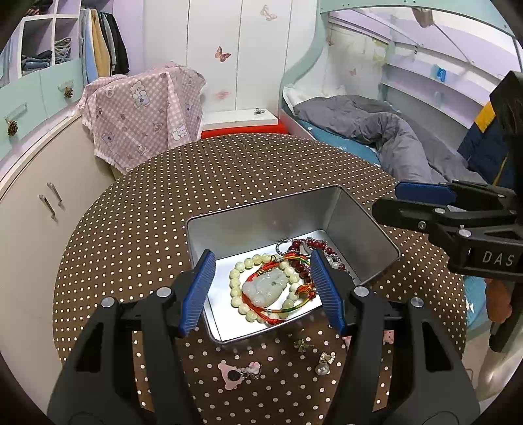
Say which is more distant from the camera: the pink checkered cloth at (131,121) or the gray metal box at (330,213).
The pink checkered cloth
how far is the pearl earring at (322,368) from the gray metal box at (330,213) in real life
150 mm
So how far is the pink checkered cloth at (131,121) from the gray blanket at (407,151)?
1244 mm
